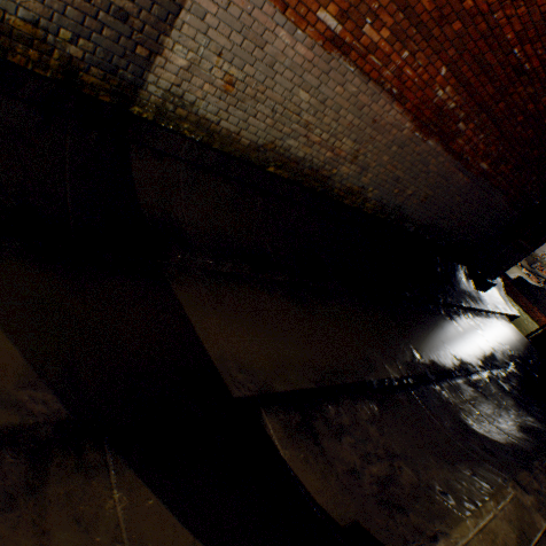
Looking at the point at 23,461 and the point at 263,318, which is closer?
the point at 23,461

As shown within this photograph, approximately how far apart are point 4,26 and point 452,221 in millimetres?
8780

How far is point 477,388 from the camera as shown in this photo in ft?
19.6

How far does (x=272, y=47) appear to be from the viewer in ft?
13.1

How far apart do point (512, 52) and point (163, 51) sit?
463 centimetres

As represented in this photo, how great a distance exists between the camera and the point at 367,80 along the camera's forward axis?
15.9 feet

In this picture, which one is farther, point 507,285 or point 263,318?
point 507,285

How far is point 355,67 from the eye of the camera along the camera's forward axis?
182 inches

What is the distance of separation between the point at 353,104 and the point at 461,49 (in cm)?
149

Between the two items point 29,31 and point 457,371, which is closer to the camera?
point 29,31

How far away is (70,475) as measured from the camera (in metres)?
1.77

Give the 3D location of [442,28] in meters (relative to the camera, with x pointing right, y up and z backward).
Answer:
(2.00, 2.93, -4.64)

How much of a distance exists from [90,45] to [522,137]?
24.1 feet

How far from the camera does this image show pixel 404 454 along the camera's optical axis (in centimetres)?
351

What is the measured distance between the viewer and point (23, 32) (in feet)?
9.73

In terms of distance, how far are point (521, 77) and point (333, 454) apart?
5991mm

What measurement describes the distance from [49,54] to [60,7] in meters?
0.39

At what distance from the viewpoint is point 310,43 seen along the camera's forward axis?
4145 mm

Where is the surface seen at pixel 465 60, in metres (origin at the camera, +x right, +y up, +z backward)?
(2.53, 2.83, -5.18)

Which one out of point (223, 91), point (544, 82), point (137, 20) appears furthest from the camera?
point (544, 82)

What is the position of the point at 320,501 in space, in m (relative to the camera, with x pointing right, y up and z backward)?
(0.32, -1.57, -2.52)

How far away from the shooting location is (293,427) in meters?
2.96

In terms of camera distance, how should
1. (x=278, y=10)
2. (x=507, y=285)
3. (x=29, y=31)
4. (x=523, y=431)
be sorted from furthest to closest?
(x=507, y=285)
(x=523, y=431)
(x=278, y=10)
(x=29, y=31)
